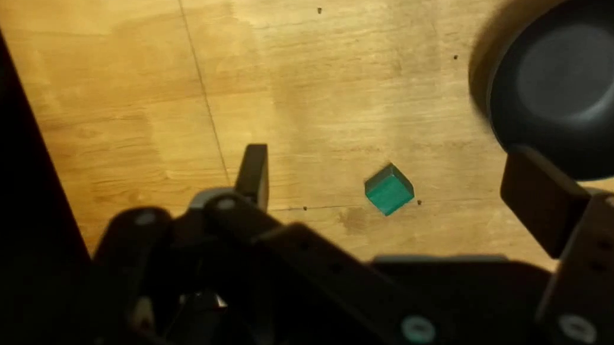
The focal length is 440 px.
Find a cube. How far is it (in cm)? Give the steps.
Position in the image: (390, 191)
Opposite edges: (375, 173), (402, 207)
Size in the image = √((402 − 375)² + (207 − 173)²) = 43 px
Real size ≈ 5.3 cm
Distance from the camera = focal length × real size ÷ size in the image = 440 × 5.3 ÷ 43 = 54.2 cm
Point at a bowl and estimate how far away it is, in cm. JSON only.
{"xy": [592, 79], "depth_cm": 45.7}
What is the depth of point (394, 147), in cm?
54.1
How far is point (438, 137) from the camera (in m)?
0.53
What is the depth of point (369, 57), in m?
0.50
